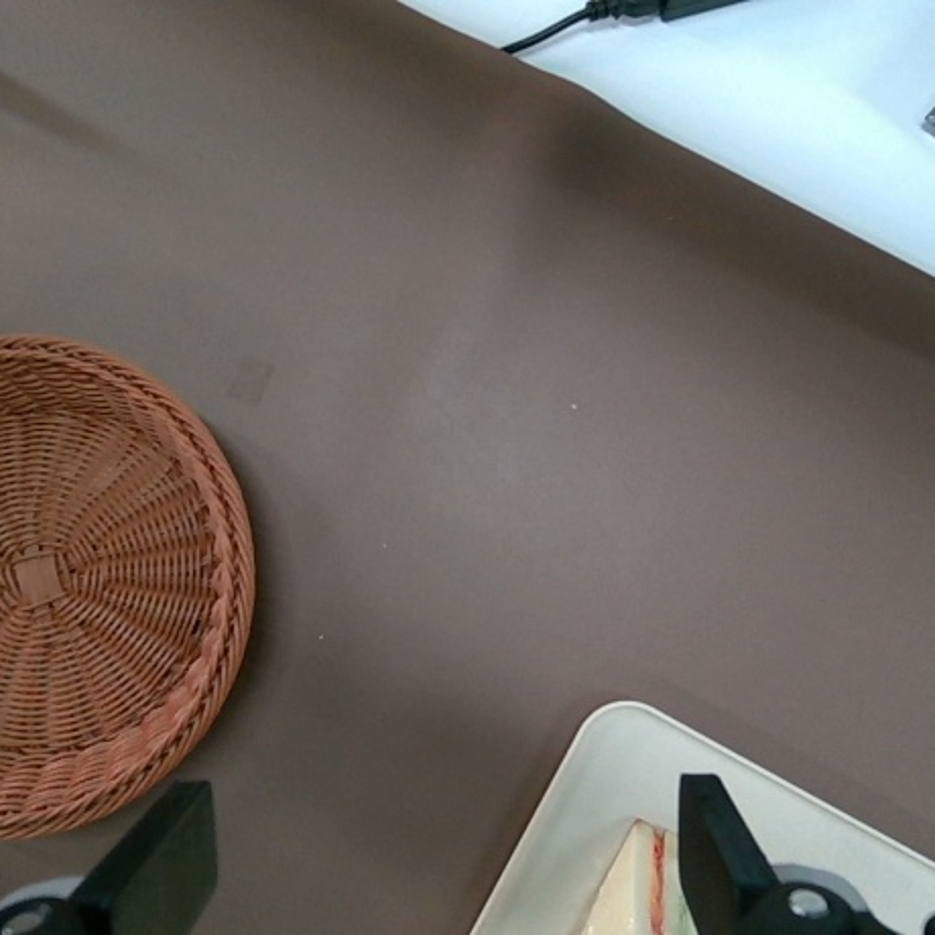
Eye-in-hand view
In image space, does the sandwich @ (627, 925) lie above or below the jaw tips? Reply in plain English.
In the photo, the sandwich @ (627, 925) is below the jaw tips.

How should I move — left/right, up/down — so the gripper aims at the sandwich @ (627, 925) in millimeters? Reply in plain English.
Lining the jaws up with the sandwich @ (627, 925) requires a translation of 93 mm to the right and 266 mm down.

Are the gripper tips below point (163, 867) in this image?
No.

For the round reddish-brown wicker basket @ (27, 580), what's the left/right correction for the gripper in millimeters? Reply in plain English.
Laterally, the round reddish-brown wicker basket @ (27, 580) lies away from the gripper tips by 288 mm to the left.

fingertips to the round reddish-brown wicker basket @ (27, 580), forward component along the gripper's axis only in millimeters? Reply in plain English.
To be level with the round reddish-brown wicker basket @ (27, 580), the gripper must still advance 335 mm.

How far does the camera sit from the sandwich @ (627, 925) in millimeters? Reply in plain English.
The sandwich @ (627, 925) sits 492 mm from the camera.

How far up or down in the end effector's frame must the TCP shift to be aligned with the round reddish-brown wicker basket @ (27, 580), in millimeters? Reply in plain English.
The TCP, moving up or down in the gripper's frame to center on the round reddish-brown wicker basket @ (27, 580), needs to go 55 mm down.

